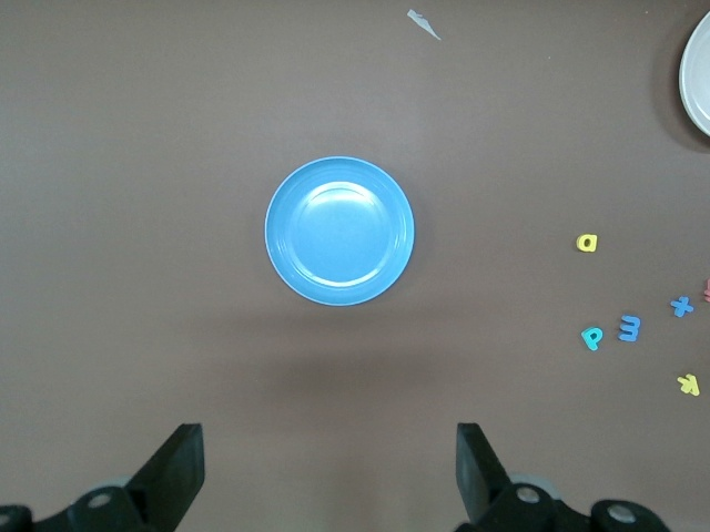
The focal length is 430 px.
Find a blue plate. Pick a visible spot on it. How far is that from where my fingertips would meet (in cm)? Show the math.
Where the fingertips would meet: pixel (331, 433), depth ≈ 16.4 cm
Blue plate: pixel (338, 215), depth ≈ 58.2 cm
Ahead = object depth − fingertip depth = 58.2 − 16.4 = 41.8 cm
Right of the fingertips ≈ -1.6 cm
Down from the fingertips ≈ -13.7 cm
Total distance = √(ahead² + right² + down²) = √(41.8² + (-1.6)² + (-13.7)²) = 44.0 cm
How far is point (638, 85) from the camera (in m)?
0.57
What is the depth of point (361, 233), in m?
0.58
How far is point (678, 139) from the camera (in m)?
0.58
